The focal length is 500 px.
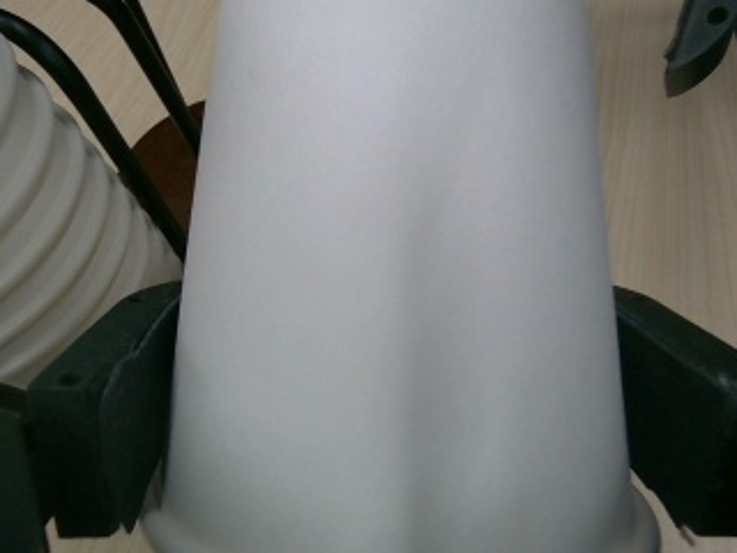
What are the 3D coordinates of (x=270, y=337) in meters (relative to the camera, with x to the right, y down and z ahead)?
(-0.012, 0.008, 0.061)

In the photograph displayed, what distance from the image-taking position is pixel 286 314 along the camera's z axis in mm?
60

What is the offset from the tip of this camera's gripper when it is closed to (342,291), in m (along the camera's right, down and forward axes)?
(-0.004, -0.006, -0.055)

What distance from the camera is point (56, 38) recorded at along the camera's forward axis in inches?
14.36

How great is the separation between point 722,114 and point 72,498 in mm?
296

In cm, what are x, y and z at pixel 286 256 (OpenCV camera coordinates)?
(-1.0, -0.2, 6.0)

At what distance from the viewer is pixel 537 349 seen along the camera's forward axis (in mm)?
63

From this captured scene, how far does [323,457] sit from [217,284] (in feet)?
0.085

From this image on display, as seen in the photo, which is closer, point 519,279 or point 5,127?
point 519,279

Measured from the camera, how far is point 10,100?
0.104 meters

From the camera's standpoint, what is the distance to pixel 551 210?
6.3 centimetres

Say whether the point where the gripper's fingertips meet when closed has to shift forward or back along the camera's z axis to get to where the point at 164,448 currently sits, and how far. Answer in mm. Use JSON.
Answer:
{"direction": "back", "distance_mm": 37}

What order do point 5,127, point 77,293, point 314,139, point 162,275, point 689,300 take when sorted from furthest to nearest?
point 689,300 > point 162,275 > point 77,293 > point 5,127 > point 314,139

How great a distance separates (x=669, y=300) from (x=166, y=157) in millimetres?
242

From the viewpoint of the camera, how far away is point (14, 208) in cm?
10.4

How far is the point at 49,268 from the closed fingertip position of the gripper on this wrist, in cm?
8.2

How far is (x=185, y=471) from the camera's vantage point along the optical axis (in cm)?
7.0

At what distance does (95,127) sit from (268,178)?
0.338 ft

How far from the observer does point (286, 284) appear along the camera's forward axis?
60 mm

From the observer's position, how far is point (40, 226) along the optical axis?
0.372ft

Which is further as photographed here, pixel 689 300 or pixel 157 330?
pixel 689 300

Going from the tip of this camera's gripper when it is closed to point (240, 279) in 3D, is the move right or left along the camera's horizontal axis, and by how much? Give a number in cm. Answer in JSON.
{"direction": "left", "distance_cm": 1.7}

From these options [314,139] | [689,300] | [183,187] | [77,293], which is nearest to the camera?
[314,139]

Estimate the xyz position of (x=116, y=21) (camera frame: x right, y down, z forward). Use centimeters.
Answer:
(-7.5, -7.5, 14.2)

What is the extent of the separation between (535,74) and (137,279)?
0.130 metres

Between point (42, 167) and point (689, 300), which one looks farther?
point (689, 300)

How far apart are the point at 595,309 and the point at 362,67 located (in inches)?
1.69
